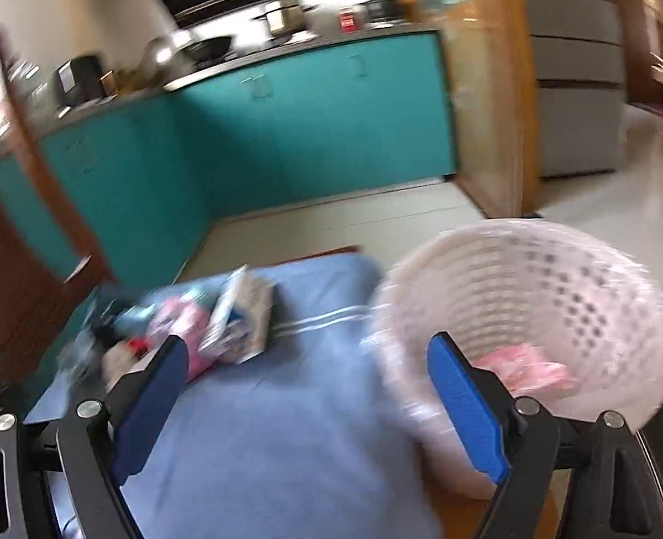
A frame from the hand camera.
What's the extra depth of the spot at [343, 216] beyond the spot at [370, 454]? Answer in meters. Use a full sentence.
Relative to the camera, the spot at [343, 216] is deeper than the spot at [370, 454] by 1.288 m.
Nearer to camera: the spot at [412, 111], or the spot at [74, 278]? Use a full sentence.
From the camera's viewpoint, the closer of the spot at [412, 111] and the spot at [74, 278] is the spot at [74, 278].
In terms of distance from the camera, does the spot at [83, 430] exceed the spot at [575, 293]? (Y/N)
N
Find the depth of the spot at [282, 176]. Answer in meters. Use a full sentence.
The spot at [282, 176] appears at a camera distance of 1.547 m.
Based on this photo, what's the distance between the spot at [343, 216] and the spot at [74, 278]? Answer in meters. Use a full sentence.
From the spot at [343, 216] to the spot at [74, 278] it is 1.226 m.
